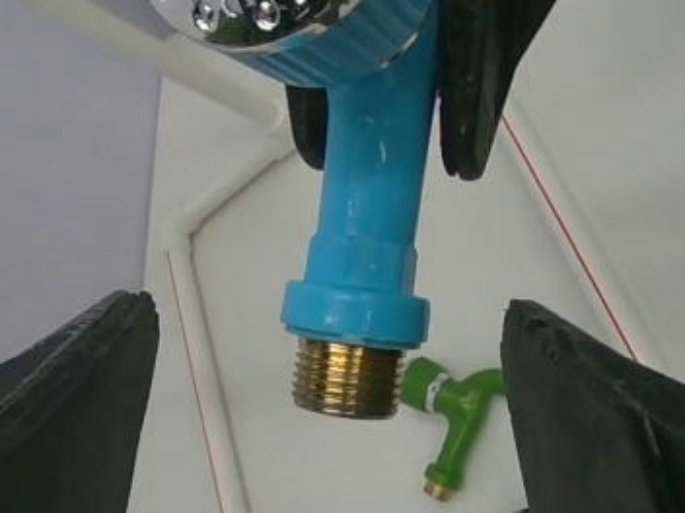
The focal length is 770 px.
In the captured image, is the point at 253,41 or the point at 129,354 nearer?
the point at 253,41

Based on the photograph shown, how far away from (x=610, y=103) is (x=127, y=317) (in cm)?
50.5

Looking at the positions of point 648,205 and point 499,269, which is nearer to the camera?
point 648,205

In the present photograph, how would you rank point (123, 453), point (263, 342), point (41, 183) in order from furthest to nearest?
point (41, 183)
point (263, 342)
point (123, 453)

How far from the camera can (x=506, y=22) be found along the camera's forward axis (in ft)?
0.485

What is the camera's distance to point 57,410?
0.327ft

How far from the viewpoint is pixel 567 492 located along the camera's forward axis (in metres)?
0.110

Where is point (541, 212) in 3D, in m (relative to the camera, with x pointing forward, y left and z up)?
(0.576, -0.150, 0.033)

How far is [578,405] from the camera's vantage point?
10.4 cm

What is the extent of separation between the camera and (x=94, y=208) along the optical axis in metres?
0.847

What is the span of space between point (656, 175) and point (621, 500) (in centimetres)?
48.3

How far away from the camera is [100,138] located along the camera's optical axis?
0.870 m

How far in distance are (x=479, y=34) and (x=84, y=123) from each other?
2.614ft

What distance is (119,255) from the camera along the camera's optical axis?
866mm

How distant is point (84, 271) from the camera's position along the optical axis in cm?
82.5

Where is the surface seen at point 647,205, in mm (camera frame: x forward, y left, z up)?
(527, -211, 36)

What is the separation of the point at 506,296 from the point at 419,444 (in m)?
0.132

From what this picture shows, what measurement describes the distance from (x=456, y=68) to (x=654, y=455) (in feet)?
0.262

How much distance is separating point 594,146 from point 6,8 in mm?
623

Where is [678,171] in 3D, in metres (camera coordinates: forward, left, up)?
(0.519, -0.230, 0.058)

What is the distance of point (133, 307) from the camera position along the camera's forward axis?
5.33 inches

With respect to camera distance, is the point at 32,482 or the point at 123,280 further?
the point at 123,280

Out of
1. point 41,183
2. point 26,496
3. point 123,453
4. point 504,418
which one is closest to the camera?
point 26,496
